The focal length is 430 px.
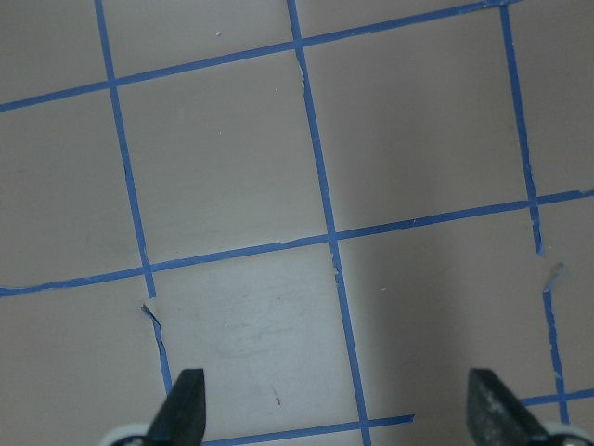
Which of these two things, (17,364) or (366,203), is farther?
(17,364)

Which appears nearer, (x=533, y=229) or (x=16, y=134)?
(x=533, y=229)

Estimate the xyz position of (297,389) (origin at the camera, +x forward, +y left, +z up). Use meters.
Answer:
(0.544, 0.003, -0.208)

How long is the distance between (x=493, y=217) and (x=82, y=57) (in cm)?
54.5

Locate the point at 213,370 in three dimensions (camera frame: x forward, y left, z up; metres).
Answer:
(0.551, 0.111, -0.186)

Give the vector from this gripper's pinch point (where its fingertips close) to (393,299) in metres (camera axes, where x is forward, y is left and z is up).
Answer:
(0.369, -0.102, -0.034)

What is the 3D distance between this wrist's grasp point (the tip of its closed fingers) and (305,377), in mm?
406

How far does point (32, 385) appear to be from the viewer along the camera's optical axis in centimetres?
57.0

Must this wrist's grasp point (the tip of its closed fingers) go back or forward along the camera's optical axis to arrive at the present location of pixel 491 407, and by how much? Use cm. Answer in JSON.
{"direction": "back", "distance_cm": 3.4}

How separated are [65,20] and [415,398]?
0.643 meters

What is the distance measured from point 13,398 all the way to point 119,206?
29.9cm

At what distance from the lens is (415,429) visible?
1.758 feet

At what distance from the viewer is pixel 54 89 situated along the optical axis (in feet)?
1.789

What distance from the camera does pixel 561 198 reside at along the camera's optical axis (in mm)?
507

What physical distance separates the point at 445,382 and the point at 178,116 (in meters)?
0.465

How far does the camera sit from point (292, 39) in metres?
0.520

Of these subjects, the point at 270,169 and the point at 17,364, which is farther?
the point at 17,364

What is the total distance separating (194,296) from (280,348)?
12.8 cm

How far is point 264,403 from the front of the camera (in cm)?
54.9

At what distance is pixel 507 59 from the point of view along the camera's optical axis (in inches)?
19.79

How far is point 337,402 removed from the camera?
541 mm

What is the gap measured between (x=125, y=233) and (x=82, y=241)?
0.059 meters

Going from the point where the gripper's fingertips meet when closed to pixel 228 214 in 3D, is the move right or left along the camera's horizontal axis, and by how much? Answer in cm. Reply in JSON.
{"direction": "left", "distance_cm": 10.1}

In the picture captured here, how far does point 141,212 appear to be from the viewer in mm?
546

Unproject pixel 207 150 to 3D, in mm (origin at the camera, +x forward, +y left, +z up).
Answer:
(535, 114, 93)
